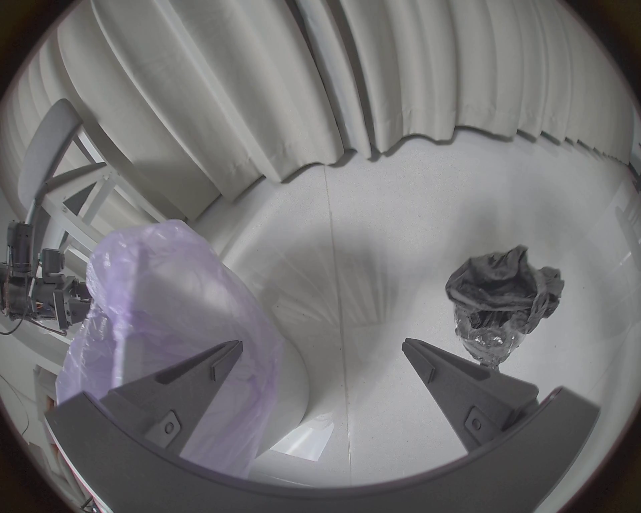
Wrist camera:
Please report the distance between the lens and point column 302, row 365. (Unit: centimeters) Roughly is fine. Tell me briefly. I'd say 24 cm.
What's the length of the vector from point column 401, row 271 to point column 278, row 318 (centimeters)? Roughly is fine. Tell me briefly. They're about 22 cm apart.
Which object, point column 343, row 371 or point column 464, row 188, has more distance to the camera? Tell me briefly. Point column 464, row 188 is deeper.
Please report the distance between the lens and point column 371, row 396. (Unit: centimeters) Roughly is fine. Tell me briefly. It's 19 cm away.
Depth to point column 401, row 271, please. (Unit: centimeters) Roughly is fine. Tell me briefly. Close to 26 cm.
